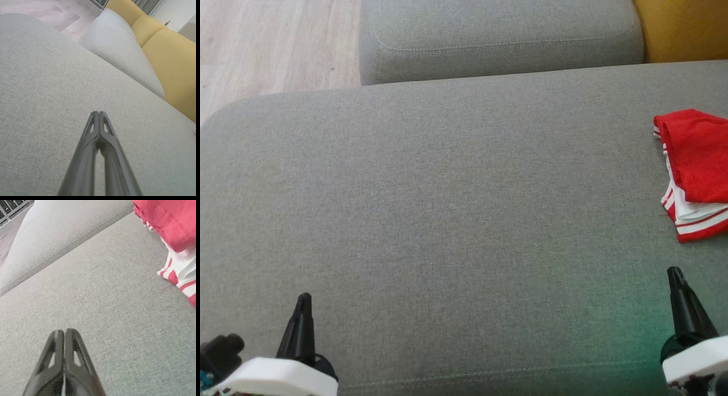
**Question:** Which is closer: the point at x=130, y=361, the point at x=161, y=288? Answer in a sentence.
**Answer:** When the point at x=130, y=361 and the point at x=161, y=288 are compared by distance to the camera, the closer is the point at x=130, y=361.

**Question:** Which is closer: the point at x=40, y=291, the point at x=82, y=323? Answer in a sentence.
**Answer:** When the point at x=40, y=291 and the point at x=82, y=323 are compared by distance to the camera, the closer is the point at x=82, y=323.

**Question:** Which is closer: the point at x=41, y=251, the point at x=175, y=388? Answer in a sentence.
**Answer:** When the point at x=41, y=251 and the point at x=175, y=388 are compared by distance to the camera, the closer is the point at x=175, y=388.

**Question:** Measure the point at x=41, y=251 to the point at x=40, y=291, straight line. In inches, please. Answer in a sentence.
**Answer:** A straight line from the point at x=41, y=251 to the point at x=40, y=291 would be 13.5 inches long.

**Question:** What is the distance between the camera and the point at x=167, y=216 (inches)? Answer in a sentence.
**Answer:** The depth of the point at x=167, y=216 is 10.9 inches.

**Question:** Compute the norm of the vector from the point at x=161, y=288 to the point at x=175, y=388. In inches, please. Answer in a sentence.
**Answer:** The real-world distance between the point at x=161, y=288 and the point at x=175, y=388 is approximately 4.1 inches.

